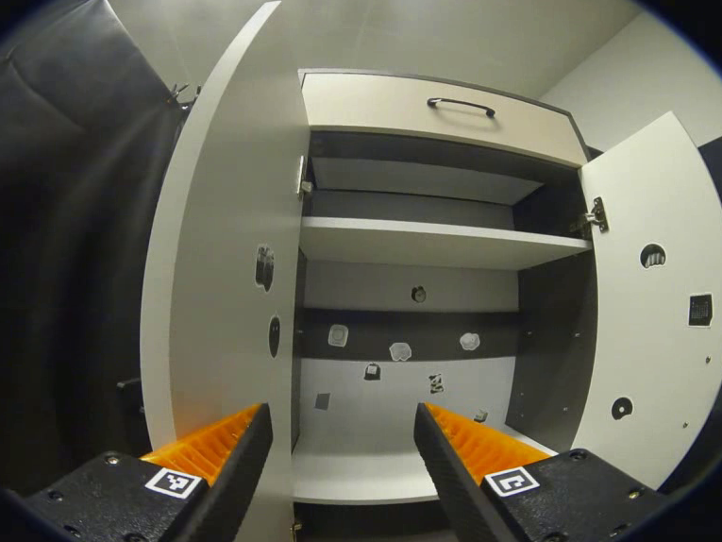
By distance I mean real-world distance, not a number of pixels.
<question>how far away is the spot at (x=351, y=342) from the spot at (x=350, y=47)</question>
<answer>My estimate is 167.4cm.</answer>
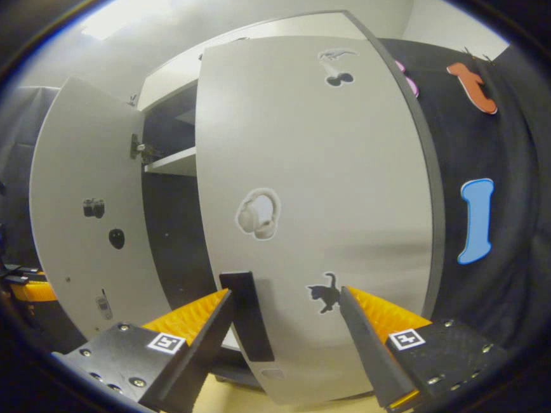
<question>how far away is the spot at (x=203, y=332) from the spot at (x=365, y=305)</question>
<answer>My estimate is 10.1cm.</answer>
